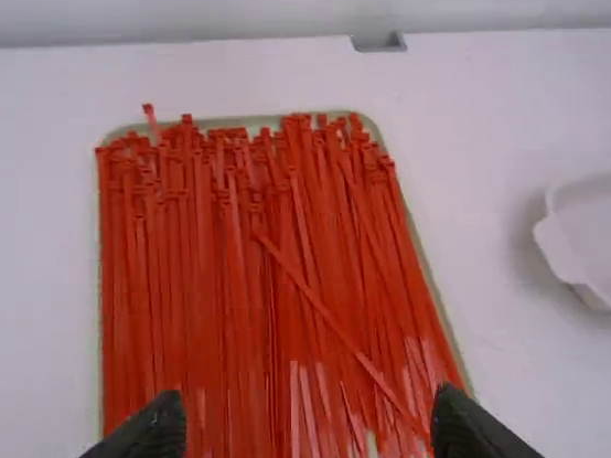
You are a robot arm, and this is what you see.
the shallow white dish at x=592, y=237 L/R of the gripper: right
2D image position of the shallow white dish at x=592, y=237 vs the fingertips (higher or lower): higher
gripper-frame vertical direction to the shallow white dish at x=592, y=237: down
